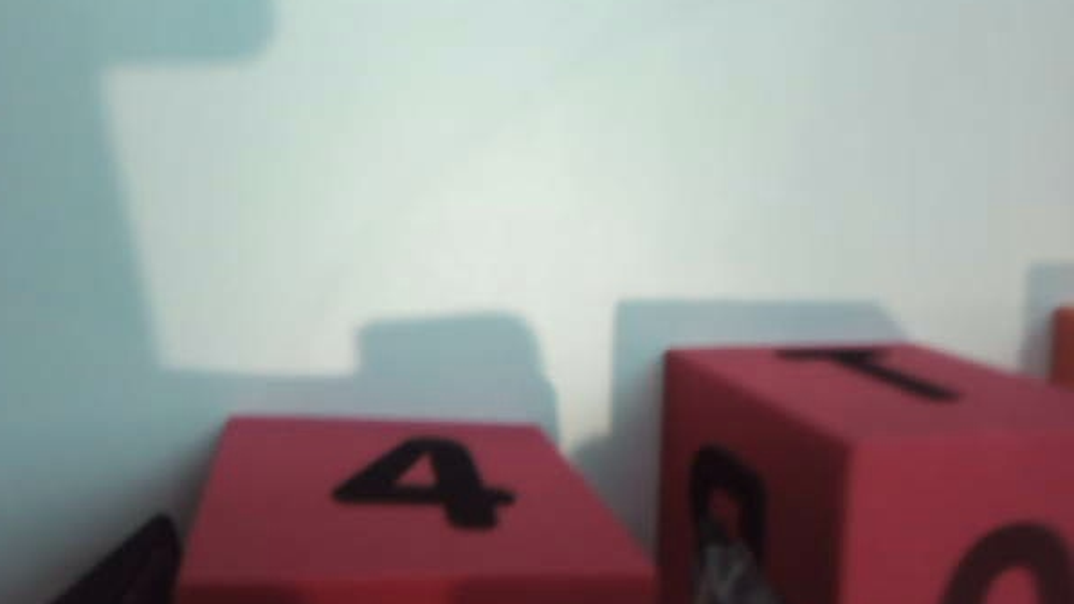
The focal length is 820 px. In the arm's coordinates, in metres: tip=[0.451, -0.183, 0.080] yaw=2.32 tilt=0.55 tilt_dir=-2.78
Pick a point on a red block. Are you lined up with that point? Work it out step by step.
Red block: pixel (346, 536)
Going straight down, the gripper lands at: (432, 550)
Error right in the image: about -0.010 m
Error up in the image: about 0.004 m
Image right, in the arm's axes = (cos(yaw), sin(yaw)) = (cos(2.32), sin(2.32)) = (-0.681, 0.732)
Image up, in the arm's axes = (-sin(yaw), cos(yaw)) = (-0.732, -0.681)
Move = error right * image right + error up * image up = -0.010 * (-0.681, 0.732) + 0.004 * (-0.732, -0.681) = (0.004, -0.010) m
Goal = tip + move = (0.451, -0.183) + (0.004, -0.010) = (0.455, -0.193) m
Length of the move = sqrt(0.004^2 + (-0.010)^2) = 0.011 m
Lined up (within 0.02 m)? 0.011 < 0.02, so yes
